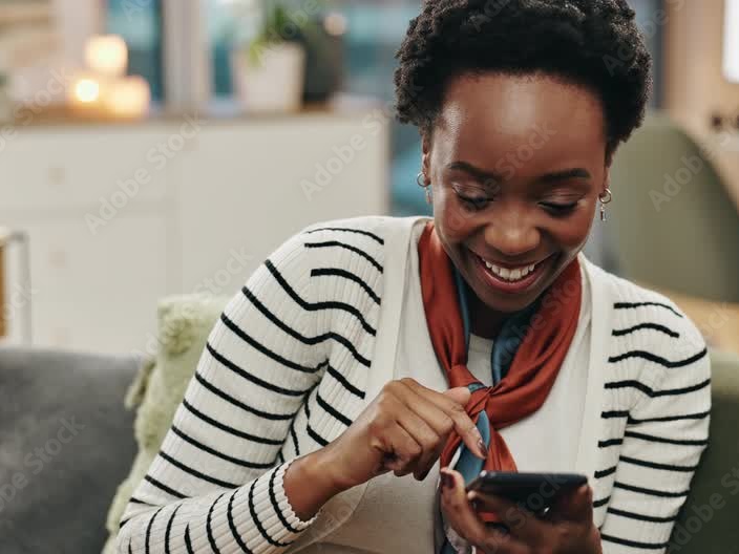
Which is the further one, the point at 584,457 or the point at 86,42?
the point at 86,42

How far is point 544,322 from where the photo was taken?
1136 millimetres

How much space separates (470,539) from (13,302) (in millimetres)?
2701

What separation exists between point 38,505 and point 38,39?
2.69m

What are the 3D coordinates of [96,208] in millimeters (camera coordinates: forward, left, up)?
(3615, 793, 200)

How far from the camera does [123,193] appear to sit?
143 inches

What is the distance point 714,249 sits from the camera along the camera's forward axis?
115 inches

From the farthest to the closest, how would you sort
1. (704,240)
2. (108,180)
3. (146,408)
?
(108,180) > (704,240) > (146,408)

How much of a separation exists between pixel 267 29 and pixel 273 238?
66 centimetres

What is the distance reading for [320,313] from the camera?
1.13m

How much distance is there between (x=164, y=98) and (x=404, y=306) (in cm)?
316

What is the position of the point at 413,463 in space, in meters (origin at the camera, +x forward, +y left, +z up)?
(0.98, -0.03, -0.15)

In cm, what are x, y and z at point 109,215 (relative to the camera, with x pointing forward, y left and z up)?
(362, 75, 18)

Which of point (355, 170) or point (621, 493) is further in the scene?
point (355, 170)

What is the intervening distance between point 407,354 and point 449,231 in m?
0.16

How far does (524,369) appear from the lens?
110 centimetres

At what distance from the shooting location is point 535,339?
1.13 metres

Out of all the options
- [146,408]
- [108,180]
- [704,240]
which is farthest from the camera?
[108,180]

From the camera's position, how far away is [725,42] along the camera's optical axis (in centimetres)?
378

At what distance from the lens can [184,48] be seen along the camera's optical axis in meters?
4.10

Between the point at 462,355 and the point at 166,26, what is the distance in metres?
3.22

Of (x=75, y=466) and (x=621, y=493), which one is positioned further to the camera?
(x=75, y=466)

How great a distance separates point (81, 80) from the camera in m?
3.80
